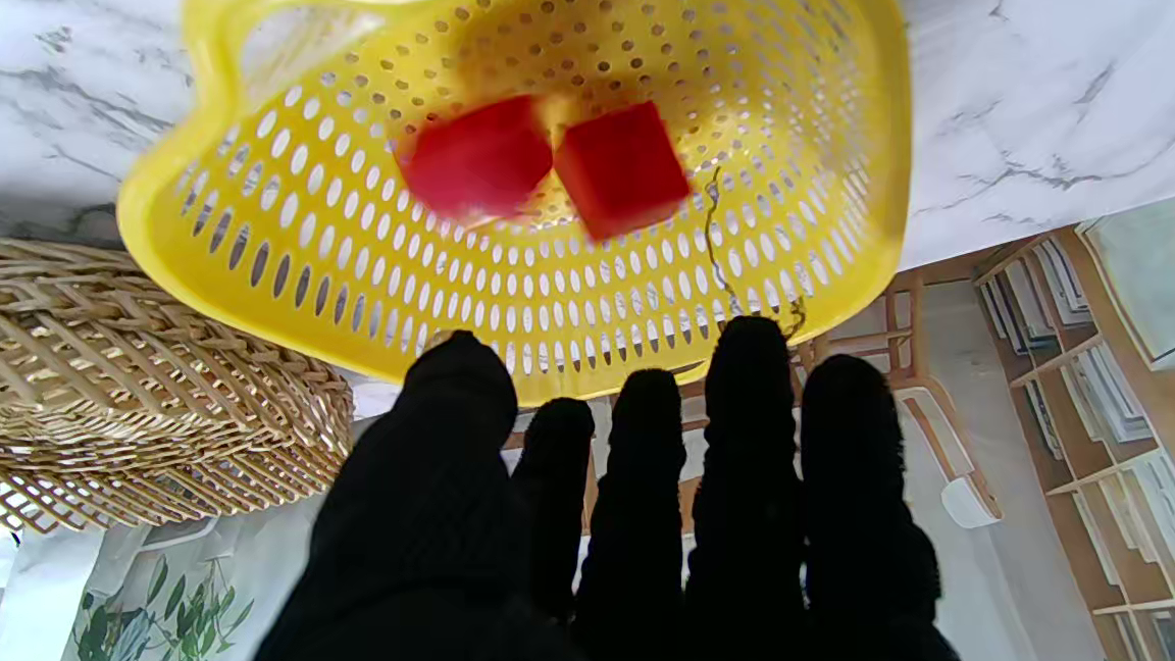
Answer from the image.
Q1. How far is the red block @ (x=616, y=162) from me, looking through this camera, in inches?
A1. 6.7 inches

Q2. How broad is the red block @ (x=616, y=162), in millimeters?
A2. 35 millimeters

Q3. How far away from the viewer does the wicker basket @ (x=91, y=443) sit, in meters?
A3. 0.373 meters

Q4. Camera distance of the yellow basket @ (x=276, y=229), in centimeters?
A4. 15.2 centimeters

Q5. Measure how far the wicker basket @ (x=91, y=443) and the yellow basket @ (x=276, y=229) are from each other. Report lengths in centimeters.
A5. 35.7 centimeters

